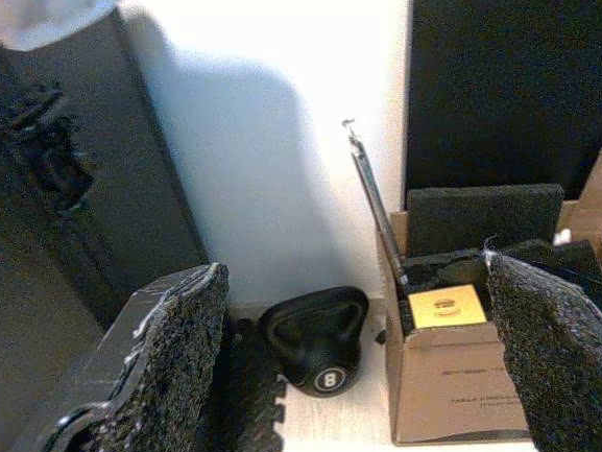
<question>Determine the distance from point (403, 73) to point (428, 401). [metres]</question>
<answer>Approx. 0.557 metres</answer>
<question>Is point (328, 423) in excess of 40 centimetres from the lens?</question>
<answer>Yes</answer>
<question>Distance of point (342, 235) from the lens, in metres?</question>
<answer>Approx. 0.951 metres</answer>
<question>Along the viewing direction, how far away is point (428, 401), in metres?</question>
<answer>Approx. 0.715 metres</answer>
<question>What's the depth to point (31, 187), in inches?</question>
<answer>Approx. 15.3 inches</answer>
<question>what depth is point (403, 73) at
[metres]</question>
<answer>Approx. 0.710 metres</answer>
